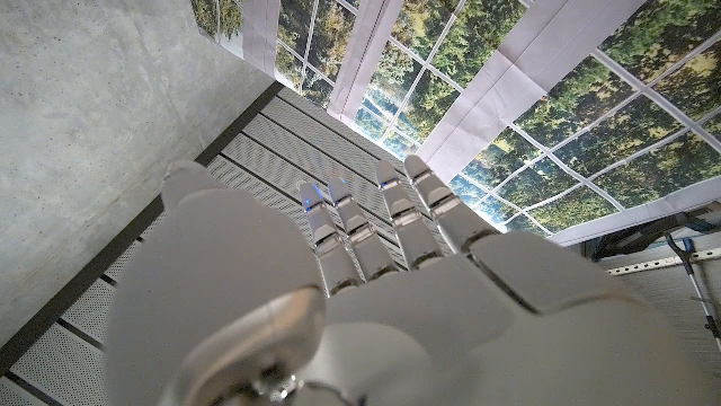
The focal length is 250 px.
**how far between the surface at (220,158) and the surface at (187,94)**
From the surface at (220,158) to the surface at (187,94) it is 39.0 centimeters.

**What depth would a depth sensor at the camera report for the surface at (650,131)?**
The camera is separated from the surface at (650,131) by 54.6 centimeters.

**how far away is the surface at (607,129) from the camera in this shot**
The surface at (607,129) lies at roughly 57.7 centimeters from the camera.

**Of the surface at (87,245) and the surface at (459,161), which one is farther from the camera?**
As for the surface at (459,161) and the surface at (87,245), the farther away is the surface at (87,245).

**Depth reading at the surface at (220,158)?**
The depth of the surface at (220,158) is 154.6 centimeters.

